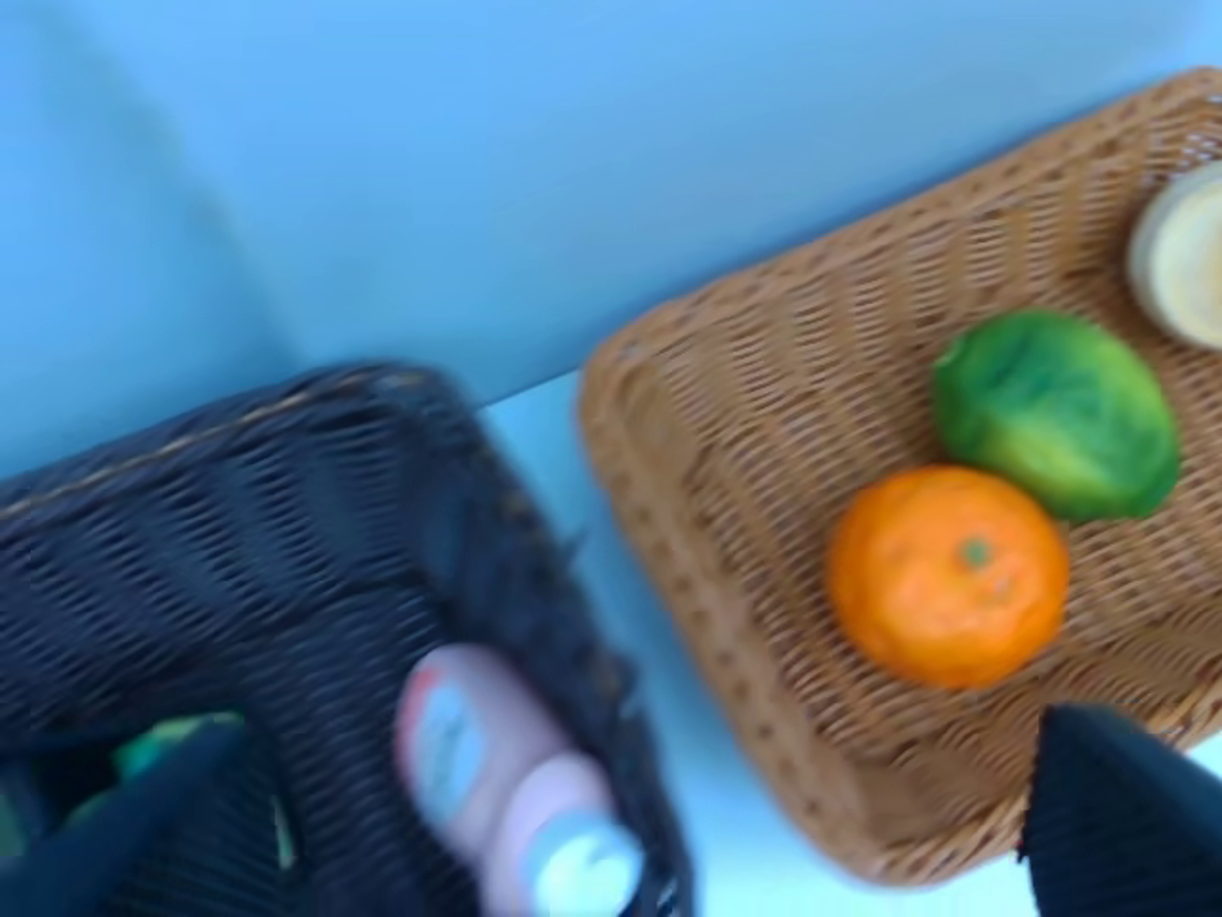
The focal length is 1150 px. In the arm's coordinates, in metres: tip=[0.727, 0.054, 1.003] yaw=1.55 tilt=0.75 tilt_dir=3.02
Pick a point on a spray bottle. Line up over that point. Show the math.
Spray bottle: pixel (506, 784)
Where the gripper would land: (572, 822)
Offset right in the image ≈ -0.016 m
Offset up in the image ≈ 0.011 m
Image right, in the arm's axes = (cos(yaw), sin(yaw)) = (cos(1.55), sin(1.55)) = (0.021, 1.000)
Image up, in the arm's axes = (-sin(yaw), cos(yaw)) = (-1.000, 0.021)
Move = offset right × image right + offset up × image up = -0.016 × (0.021, 1.000) + 0.011 × (-1.000, 0.021) = (-0.011, -0.016) m
New position = tip + move = (0.727, 0.054) + (-0.011, -0.016) = (0.716, 0.038) m
Length of the move = √((-0.011)² + (-0.016)²) = 0.019 m
Lined up before moving (within 0.02 m)? 0.019 < 0.02, so yes
